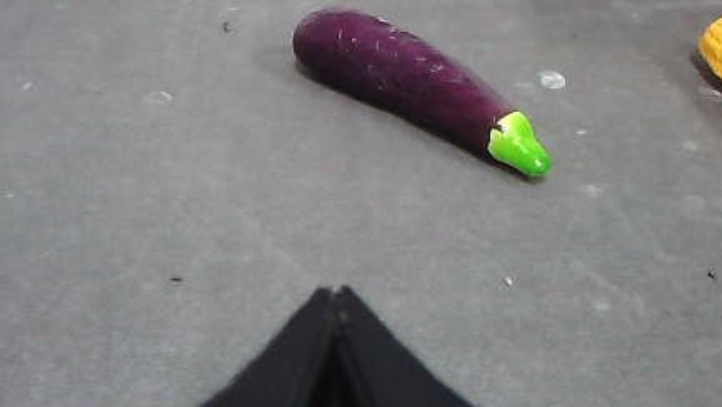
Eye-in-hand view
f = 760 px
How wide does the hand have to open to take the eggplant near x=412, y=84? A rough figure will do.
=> Around 4 centimetres, I'd say.
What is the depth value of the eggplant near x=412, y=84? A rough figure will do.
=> It's about 39 centimetres away.
